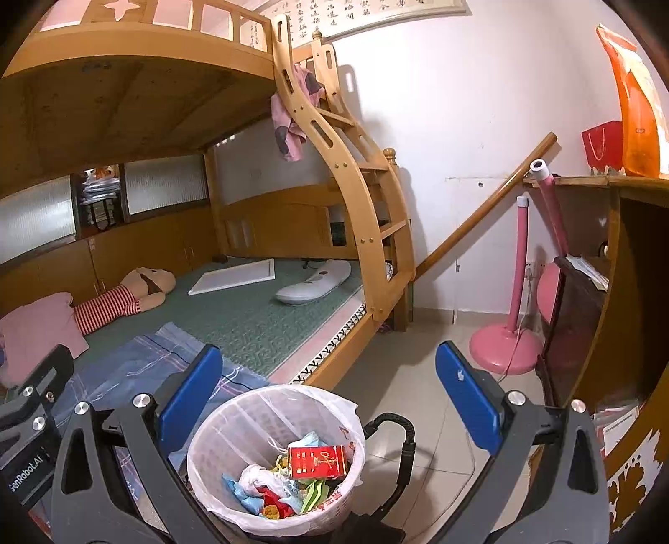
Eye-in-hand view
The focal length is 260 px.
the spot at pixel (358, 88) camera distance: 1144 millimeters
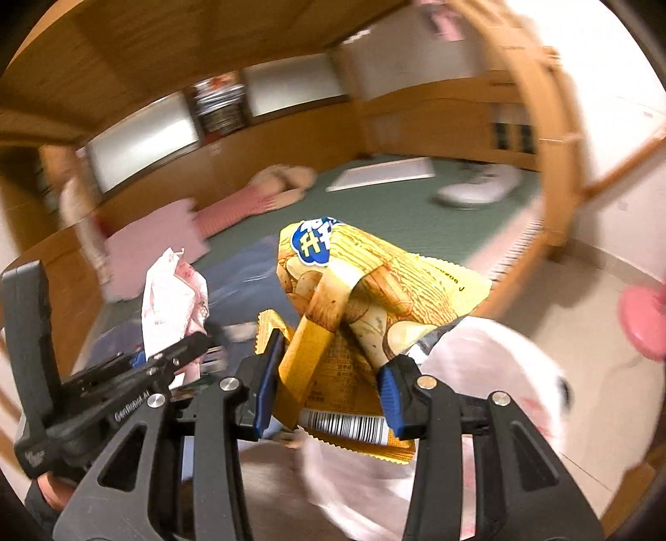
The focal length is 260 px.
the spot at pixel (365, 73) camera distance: 1406 millimeters
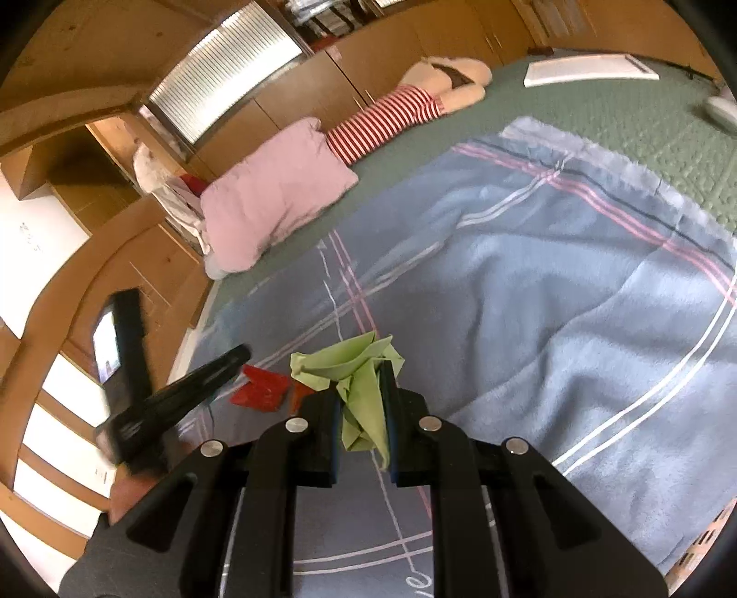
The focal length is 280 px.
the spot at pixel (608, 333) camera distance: 166 millimeters
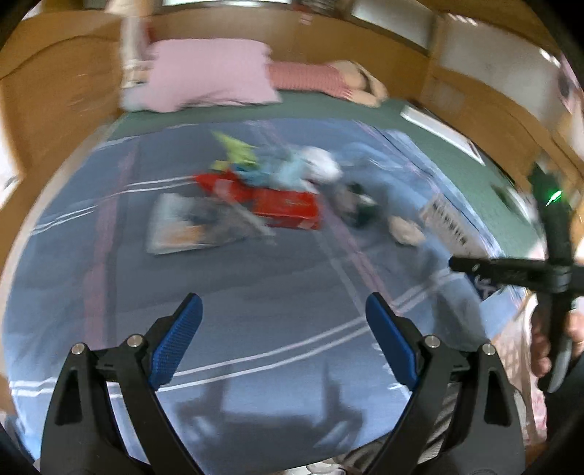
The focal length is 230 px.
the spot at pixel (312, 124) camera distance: 589 millimeters
